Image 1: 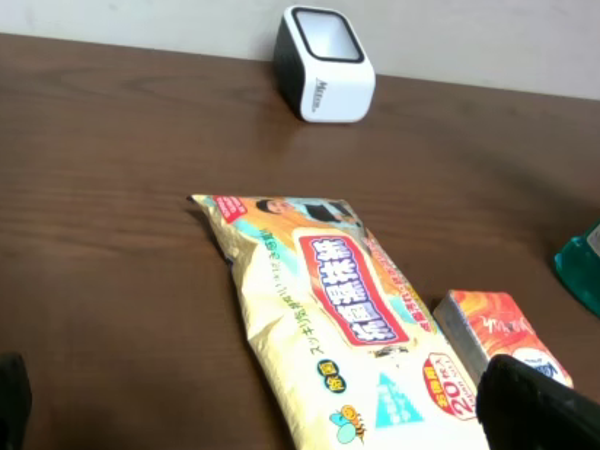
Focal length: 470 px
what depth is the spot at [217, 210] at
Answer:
0.311m
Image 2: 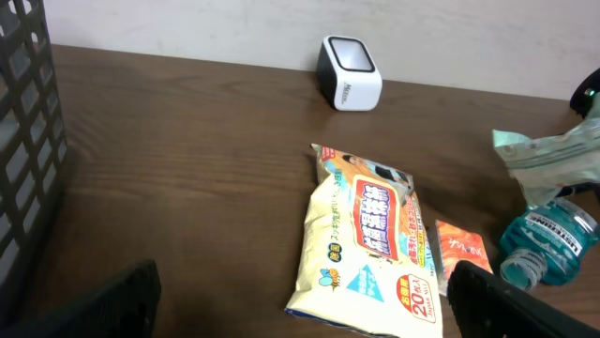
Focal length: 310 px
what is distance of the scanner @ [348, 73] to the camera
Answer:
0.480m
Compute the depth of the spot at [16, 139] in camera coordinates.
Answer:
0.181m
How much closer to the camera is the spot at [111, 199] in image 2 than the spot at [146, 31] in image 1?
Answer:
0.255m
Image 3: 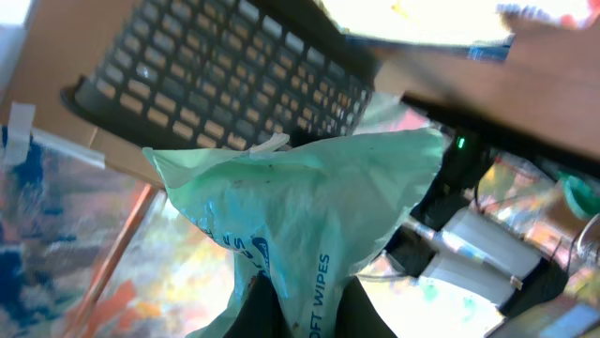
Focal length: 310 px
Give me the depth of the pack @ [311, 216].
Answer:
0.075m
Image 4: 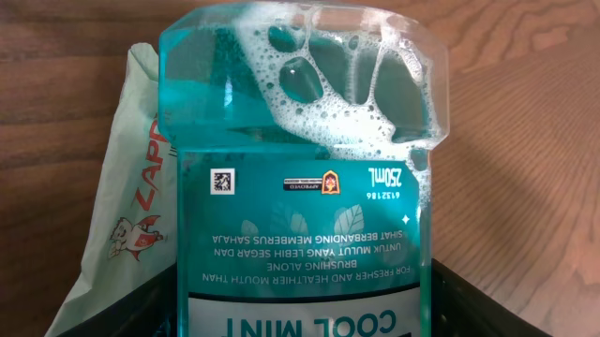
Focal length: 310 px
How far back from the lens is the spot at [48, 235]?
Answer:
0.094m
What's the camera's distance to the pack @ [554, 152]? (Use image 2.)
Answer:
0.245m
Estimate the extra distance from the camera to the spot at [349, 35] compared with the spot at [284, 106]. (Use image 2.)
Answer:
0.099m
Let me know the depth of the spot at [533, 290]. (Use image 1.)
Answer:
0.405m
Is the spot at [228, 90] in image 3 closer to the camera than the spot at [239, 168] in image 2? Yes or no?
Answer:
no
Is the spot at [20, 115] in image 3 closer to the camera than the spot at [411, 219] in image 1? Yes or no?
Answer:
no
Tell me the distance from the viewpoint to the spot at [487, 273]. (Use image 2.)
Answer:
0.082m
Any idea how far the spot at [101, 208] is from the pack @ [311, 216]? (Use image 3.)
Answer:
1.038m
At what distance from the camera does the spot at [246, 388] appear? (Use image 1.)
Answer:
0.260m
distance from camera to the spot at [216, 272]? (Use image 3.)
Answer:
1.107m
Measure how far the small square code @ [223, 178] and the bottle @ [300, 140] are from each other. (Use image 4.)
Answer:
0.018m
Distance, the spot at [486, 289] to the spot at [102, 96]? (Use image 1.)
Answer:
0.383m
